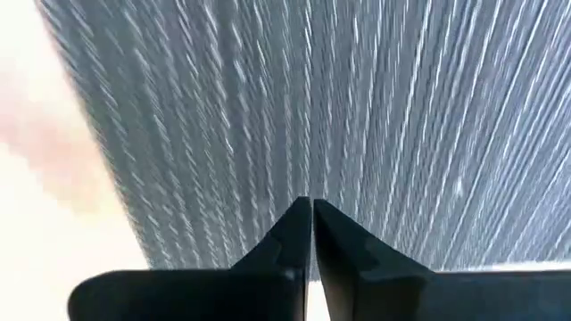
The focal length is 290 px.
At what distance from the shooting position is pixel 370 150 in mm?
107

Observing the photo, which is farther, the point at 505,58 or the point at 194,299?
the point at 505,58

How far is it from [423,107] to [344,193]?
43 mm

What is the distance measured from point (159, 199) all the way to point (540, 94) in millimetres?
143

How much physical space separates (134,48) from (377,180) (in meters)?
0.10

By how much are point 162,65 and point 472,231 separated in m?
0.15

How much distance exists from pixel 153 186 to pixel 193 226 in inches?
0.93

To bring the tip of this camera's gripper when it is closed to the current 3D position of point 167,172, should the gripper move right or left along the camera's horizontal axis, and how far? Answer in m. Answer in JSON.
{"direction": "left", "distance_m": 0.054}

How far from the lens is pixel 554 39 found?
90 millimetres

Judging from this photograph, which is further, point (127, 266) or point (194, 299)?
point (127, 266)

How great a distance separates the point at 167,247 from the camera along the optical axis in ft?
0.41

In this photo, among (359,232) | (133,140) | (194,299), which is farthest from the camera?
(133,140)

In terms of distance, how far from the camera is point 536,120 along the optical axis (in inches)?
4.15

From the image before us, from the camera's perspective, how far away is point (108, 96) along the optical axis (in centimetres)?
9.0

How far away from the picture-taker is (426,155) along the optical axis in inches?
4.33

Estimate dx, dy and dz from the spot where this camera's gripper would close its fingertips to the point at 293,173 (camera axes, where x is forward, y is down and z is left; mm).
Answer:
(1, -14, 8)

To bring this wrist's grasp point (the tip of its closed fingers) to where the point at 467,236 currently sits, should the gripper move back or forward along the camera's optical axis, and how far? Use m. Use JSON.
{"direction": "forward", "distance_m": 0.026}

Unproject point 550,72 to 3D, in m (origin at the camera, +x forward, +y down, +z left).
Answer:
(0.096, -0.030, -0.088)

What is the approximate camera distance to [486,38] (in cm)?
8.9

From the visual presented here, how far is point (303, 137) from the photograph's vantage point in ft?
0.34

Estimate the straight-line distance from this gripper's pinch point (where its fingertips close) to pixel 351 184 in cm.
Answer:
1.9

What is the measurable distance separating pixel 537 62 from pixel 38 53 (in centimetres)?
15.3

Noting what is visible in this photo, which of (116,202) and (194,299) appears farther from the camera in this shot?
(116,202)

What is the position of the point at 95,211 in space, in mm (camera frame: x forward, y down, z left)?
(111, 19, 74)

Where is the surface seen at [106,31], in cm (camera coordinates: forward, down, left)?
(8.0, -3.7, 5.0)

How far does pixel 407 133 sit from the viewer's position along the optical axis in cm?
10.4

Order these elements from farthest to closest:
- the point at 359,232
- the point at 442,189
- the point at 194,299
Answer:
the point at 442,189
the point at 359,232
the point at 194,299
